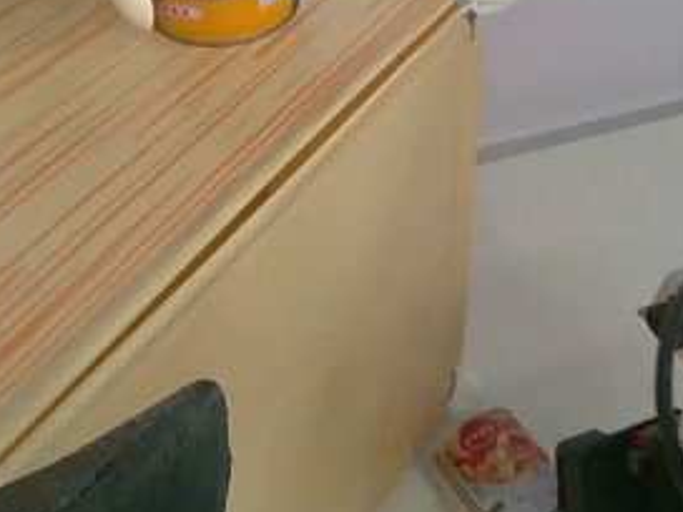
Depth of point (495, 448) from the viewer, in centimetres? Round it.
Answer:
Roughly 55 centimetres from the viewpoint.
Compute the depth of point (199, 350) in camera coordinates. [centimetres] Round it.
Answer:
Around 34 centimetres.
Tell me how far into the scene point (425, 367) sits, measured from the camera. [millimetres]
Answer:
Around 576 millimetres.
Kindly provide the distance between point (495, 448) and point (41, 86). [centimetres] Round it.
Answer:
Roughly 31 centimetres in a straight line.
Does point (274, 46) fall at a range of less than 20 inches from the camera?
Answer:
Yes.
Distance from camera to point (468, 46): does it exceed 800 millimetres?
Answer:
No.
